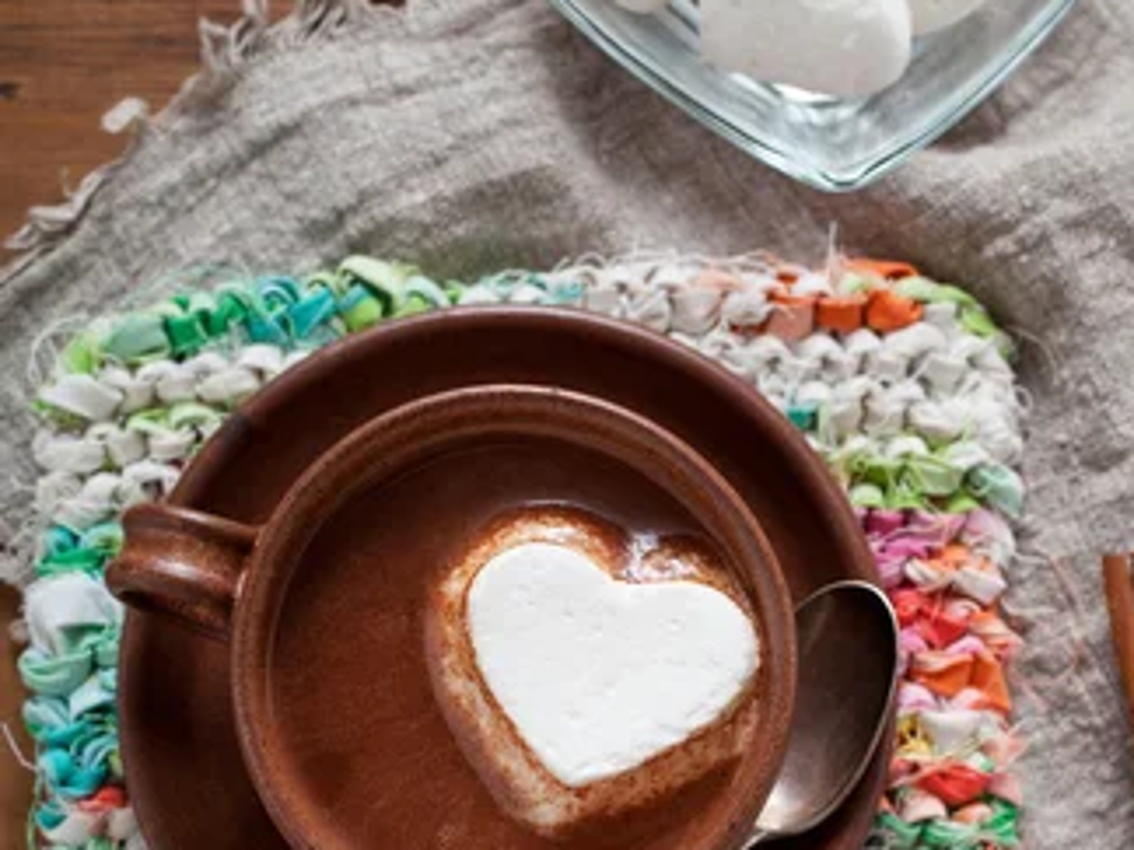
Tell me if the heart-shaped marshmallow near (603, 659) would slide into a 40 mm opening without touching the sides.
No.
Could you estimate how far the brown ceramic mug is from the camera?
About 574 mm from the camera.
